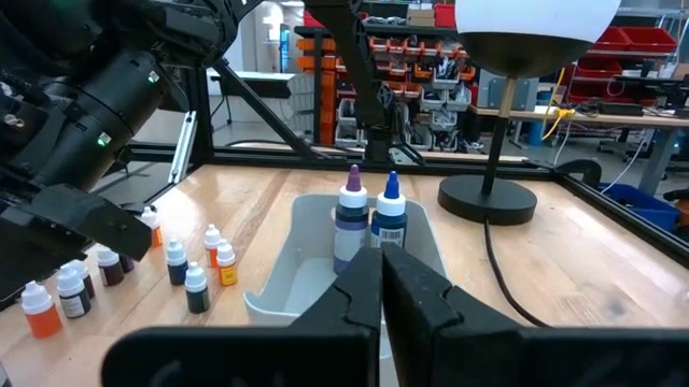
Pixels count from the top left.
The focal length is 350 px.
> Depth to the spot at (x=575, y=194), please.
Approx. 64.4 cm.
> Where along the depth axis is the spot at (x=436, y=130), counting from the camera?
Approx. 224.9 cm.
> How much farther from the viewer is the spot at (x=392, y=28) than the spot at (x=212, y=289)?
Approx. 172.9 cm.
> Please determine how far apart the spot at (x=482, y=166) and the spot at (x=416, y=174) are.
Approx. 14.7 cm.
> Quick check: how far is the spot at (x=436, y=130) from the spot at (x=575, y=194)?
Approx. 166.4 cm.
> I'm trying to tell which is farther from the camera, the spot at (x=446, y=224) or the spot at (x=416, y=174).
The spot at (x=416, y=174).
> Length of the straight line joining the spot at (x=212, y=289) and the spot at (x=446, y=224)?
Approx. 32.6 cm.
